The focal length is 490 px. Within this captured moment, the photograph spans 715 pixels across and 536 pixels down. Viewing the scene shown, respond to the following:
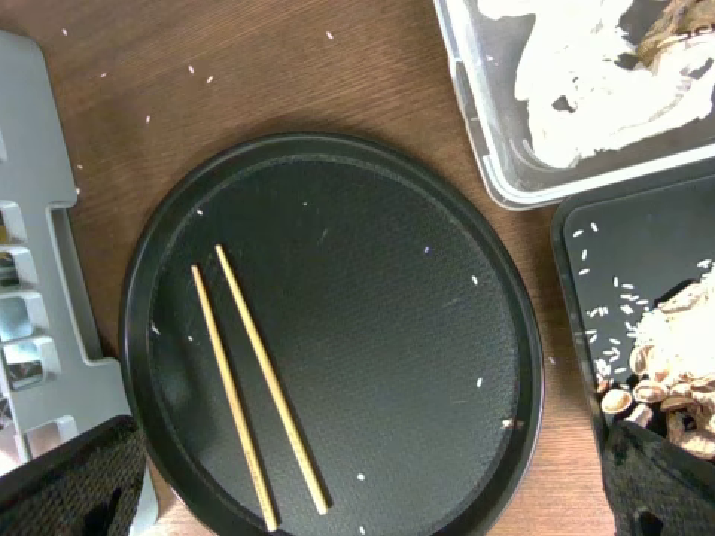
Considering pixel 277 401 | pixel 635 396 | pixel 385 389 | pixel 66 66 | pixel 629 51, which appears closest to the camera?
pixel 629 51

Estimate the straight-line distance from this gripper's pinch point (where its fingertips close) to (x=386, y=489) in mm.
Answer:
320

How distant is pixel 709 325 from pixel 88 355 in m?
0.499

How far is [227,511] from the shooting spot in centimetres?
43.7

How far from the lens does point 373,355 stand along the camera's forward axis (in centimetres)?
37.5

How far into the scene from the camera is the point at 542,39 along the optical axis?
0.981ft

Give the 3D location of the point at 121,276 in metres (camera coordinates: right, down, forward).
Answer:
(-0.222, 0.008, 0.461)

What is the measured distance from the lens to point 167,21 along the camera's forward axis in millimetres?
420

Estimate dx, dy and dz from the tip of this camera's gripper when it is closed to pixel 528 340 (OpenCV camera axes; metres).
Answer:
(0.114, 0.015, 0.232)

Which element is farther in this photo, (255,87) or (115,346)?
(115,346)

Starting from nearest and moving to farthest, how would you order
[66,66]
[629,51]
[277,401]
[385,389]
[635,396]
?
1. [629,51]
2. [635,396]
3. [385,389]
4. [277,401]
5. [66,66]

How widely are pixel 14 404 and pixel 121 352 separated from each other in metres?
0.088

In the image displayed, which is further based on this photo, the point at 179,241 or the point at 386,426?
the point at 179,241

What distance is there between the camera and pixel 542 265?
1.082ft

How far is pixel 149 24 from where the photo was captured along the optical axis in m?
0.427

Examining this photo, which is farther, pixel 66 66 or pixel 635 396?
pixel 66 66

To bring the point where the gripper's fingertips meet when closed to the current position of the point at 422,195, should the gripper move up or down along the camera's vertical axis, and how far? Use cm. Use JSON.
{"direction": "up", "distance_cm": 8.7}

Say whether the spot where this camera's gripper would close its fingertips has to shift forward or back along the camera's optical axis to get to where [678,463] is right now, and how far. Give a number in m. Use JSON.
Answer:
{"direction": "back", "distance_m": 0.023}

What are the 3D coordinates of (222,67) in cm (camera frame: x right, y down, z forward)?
(-11.2, -16.7, 40.5)

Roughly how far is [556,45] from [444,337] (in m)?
0.207

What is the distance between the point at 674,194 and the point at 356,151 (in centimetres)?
21.3

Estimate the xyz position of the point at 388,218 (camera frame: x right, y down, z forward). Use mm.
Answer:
(23, -37, 361)

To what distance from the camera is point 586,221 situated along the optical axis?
0.317 meters

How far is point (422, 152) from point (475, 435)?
8.32 inches

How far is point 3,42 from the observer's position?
44.2cm

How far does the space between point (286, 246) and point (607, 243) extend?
0.773ft

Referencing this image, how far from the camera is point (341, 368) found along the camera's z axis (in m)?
0.386
